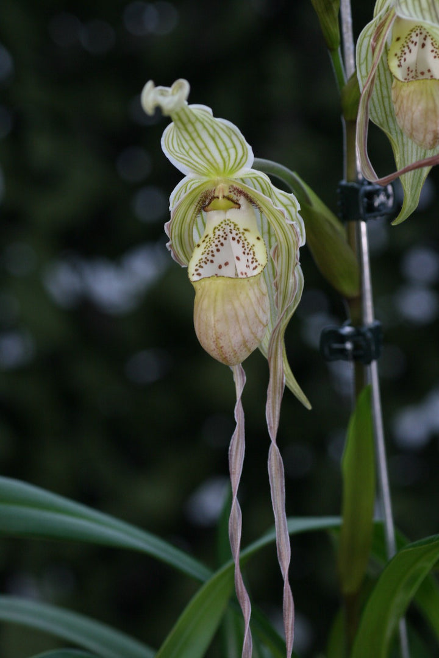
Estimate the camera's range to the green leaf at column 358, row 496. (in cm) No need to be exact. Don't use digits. forty centimetres
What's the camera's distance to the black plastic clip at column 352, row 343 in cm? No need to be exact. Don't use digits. thirty-nine centimetres
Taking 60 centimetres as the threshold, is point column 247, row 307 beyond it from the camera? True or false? false
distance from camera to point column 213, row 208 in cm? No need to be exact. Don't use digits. thirty-seven centimetres
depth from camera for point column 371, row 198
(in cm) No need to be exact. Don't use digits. thirty-eight centimetres
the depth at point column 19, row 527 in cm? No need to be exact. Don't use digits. thirty-seven centimetres
